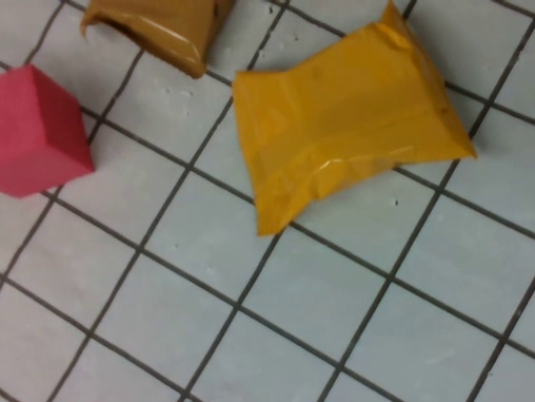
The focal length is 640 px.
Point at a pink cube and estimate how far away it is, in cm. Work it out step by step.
Position in the image: (41, 133)
Opposite edges: (46, 75), (46, 189)
Span in pixels = 189 - 75 = 114 px
Real span ≈ 4.7 cm
Depth = focal length × real span / span in pixels = 640 × 4.7 / 114 = 26.4 cm
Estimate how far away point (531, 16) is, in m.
0.26
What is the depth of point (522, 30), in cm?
26.2
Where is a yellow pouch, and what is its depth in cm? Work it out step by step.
Position in the image: (341, 127)
Opposite edges: (242, 152), (440, 75)
Span in pixels = √((440 - 242)² + (152 - 75)²) = 212 px
Real span ≈ 8.4 cm
Depth = focal length × real span / span in pixels = 640 × 8.4 / 212 = 25.4 cm
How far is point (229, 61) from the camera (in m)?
0.28
